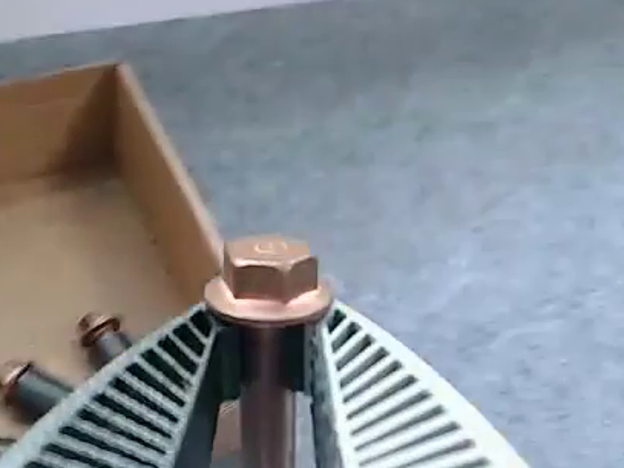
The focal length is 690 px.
the depth at the surface at (89, 129)? Answer in millimetres. Answer: 430
the depth at the surface at (414, 191)? Answer in millimetres. Answer: 471
the depth at the surface at (210, 189)? Answer in millimetres. Answer: 434
the depth at the surface at (341, 39)? Answer in millimetres. Answer: 595
the depth at the surface at (304, 46)? Answer in millimetres. Answer: 576
the depth at the surface at (296, 212)? Answer in millimetres. Answer: 434
